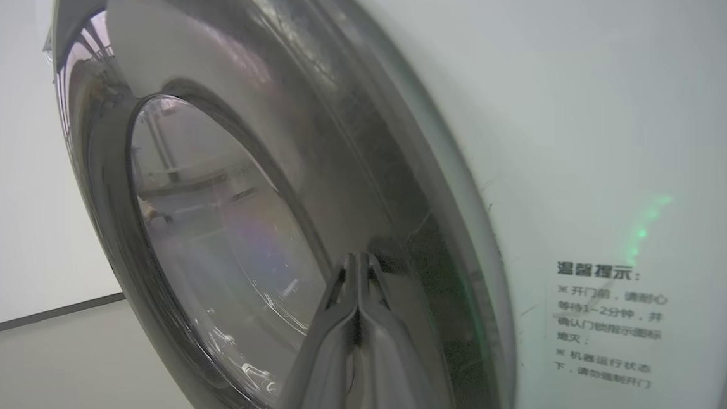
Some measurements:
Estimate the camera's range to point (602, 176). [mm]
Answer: Approx. 85 millimetres
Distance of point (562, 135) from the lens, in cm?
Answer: Approx. 8.8 centimetres
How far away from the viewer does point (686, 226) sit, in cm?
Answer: Approx. 7.8 centimetres
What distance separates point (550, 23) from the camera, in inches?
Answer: Approx. 3.2 inches
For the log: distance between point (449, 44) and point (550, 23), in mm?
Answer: Approx. 27 millimetres
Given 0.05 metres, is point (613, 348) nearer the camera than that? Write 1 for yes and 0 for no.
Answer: 0
